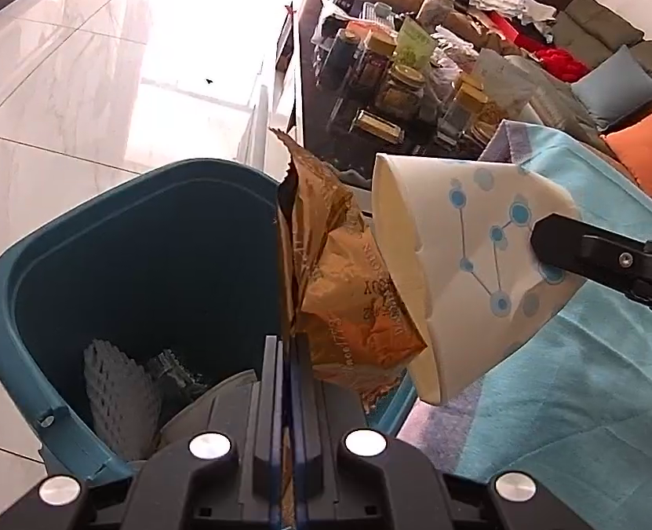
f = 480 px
white paper cup (x, y): (x=465, y=270)
distance between the surface at (x=265, y=62) and the surface at (x=266, y=59): 0.03 m
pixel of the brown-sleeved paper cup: not in frame
distance from the crinkled gold snack bag at pixel (x=340, y=301) to the surface at (x=154, y=24): 2.18 m
